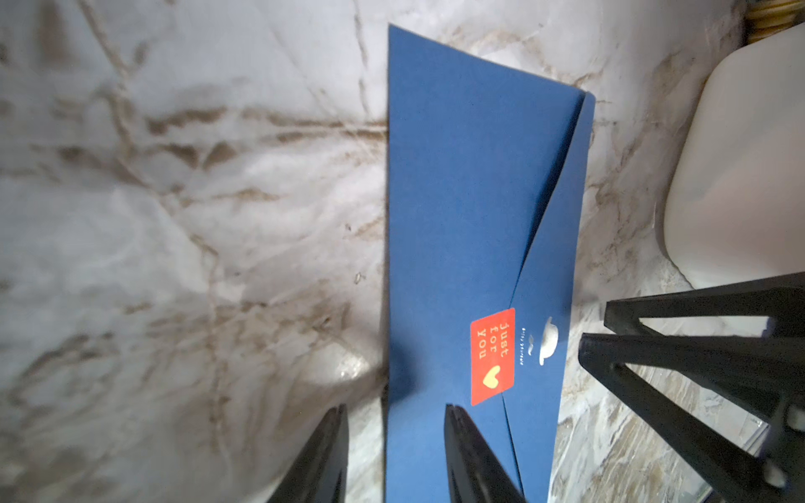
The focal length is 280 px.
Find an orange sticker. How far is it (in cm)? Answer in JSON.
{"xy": [493, 329], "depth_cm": 12.2}
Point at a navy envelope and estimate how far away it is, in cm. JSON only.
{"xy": [490, 128], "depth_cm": 10.9}
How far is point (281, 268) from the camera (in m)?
0.08
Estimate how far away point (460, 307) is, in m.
0.11
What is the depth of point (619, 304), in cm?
15.3
